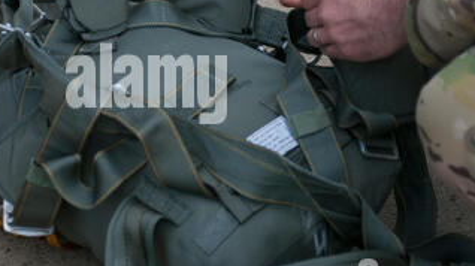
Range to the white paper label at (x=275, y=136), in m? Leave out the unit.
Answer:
1.097
